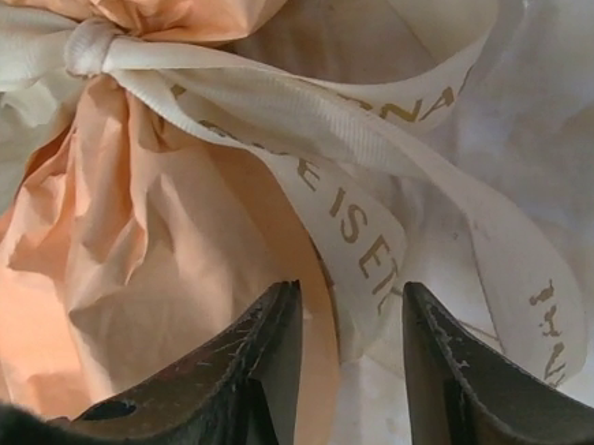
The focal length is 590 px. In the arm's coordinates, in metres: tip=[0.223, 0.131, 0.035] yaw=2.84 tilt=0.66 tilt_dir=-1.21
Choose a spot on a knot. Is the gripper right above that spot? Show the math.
Knot: pixel (96, 33)
Going straight down, the gripper lands at: (347, 292)
Gap right in the picture ~ -0.041 m
Gap up in the picture ~ 0.063 m
Picture right, in the arm's axes = (cos(yaw), sin(yaw)) = (cos(2.84), sin(2.84)) = (-0.955, 0.297)
Picture up, in the arm's axes = (-sin(yaw), cos(yaw)) = (-0.297, -0.955)
Move = gap right * picture right + gap up * picture up = -0.041 * (-0.955, 0.297) + 0.063 * (-0.297, -0.955) = (0.020, -0.072) m
Target = tip + move = (0.223, 0.131) + (0.020, -0.072) = (0.243, 0.059) m
Length of the move = sqrt(0.020**2 + (-0.072)**2) = 0.075 m
Lined up (within 0.02 m)? 0.075 >= 0.02, so no
